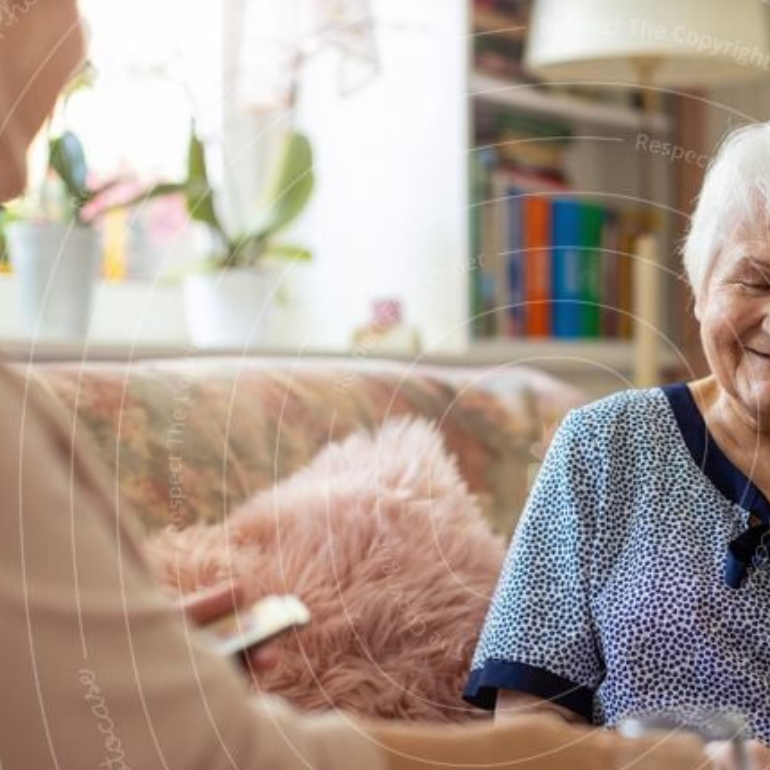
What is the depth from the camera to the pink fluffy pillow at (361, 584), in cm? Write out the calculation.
Opposite edges: (148, 546), (506, 548)
Physical size across the view ≈ 26.5 cm
Size in pixels = sqrt((506 - 148)^2 + (548 - 546)^2) = 358 px
Focal length ≈ 1530 px
Depth = focal length * physical size / size in pixels = 1530 * 26.5 / 358 = 113.3 cm
